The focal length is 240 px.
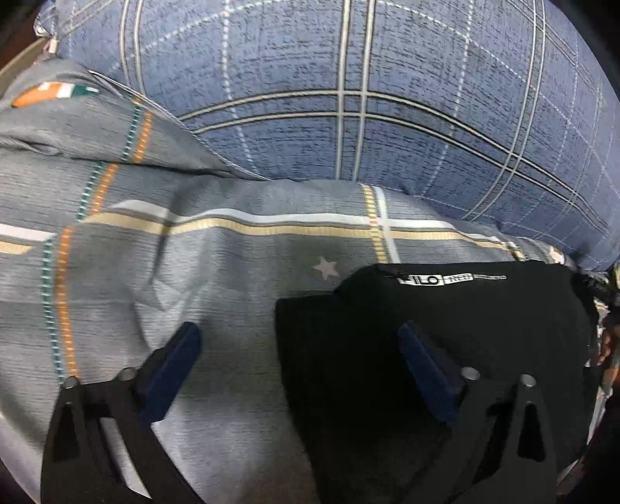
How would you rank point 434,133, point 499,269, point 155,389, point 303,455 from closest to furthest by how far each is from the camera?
point 155,389 → point 303,455 → point 434,133 → point 499,269

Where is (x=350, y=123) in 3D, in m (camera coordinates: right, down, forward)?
(0.034, -0.087, 0.139)

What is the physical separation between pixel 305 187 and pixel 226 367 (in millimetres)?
139

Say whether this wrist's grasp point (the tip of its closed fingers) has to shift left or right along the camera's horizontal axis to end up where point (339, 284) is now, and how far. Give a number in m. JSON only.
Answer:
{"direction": "right", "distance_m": 0.024}

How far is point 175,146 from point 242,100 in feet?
0.18

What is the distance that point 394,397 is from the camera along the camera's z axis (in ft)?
0.34

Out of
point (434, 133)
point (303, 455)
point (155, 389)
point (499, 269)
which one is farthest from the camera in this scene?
point (499, 269)

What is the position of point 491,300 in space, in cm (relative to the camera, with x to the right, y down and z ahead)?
(15.6, 3.7, 14.6)

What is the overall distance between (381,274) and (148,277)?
14.3cm

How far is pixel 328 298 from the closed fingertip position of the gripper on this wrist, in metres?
0.02

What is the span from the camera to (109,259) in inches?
3.75

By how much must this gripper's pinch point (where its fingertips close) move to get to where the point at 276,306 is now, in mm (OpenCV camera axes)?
(-13, -6, 3)

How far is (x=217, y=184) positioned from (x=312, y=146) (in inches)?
2.97

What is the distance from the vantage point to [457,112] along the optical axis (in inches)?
4.64

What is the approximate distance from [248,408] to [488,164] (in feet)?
0.81

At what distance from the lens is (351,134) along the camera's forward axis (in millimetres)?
146

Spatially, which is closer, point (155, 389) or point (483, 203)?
point (155, 389)

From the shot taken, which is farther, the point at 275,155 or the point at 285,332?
the point at 275,155

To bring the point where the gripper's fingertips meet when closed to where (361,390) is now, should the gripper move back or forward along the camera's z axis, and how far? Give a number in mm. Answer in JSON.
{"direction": "back", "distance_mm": 23}

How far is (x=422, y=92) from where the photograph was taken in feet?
0.37

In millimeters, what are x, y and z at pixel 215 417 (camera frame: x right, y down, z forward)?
(-46, 88, 102)

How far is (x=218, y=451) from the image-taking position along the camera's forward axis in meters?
0.09

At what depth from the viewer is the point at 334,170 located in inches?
7.03

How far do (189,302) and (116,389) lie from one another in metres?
0.07

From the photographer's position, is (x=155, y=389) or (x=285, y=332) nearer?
(x=155, y=389)

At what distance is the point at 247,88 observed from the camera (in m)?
0.12

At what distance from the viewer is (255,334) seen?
5.04 inches
